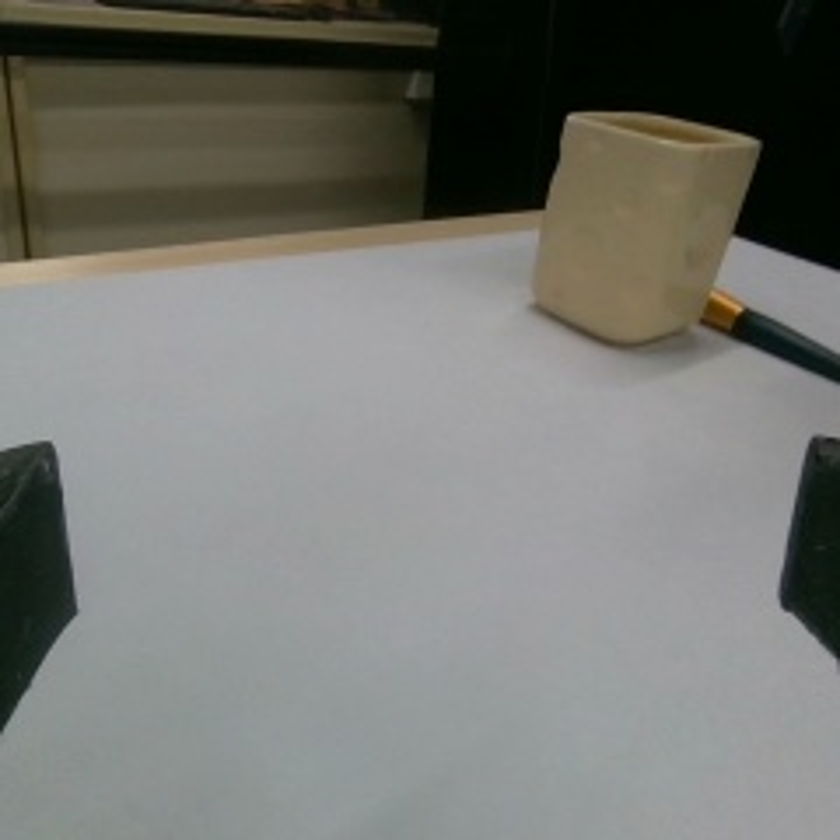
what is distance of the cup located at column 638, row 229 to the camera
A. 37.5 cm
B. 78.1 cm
A. 37.5 cm
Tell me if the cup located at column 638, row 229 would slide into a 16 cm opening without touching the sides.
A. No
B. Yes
B. Yes
